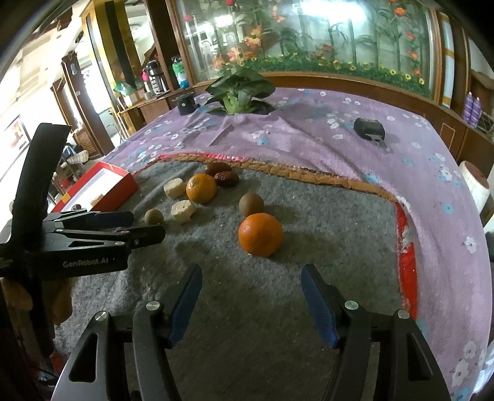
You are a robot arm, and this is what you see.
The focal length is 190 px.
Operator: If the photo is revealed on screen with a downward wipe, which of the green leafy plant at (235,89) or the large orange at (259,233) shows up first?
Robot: the green leafy plant
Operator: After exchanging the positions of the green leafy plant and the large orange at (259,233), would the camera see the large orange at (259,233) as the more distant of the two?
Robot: yes
